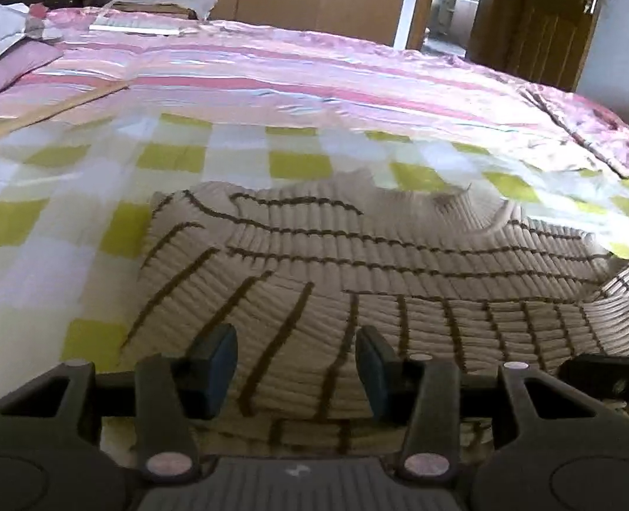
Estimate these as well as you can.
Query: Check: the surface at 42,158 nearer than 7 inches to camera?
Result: No.
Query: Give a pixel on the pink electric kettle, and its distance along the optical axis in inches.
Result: No pink electric kettle in this image.
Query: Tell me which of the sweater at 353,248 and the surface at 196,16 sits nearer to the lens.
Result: The sweater at 353,248.
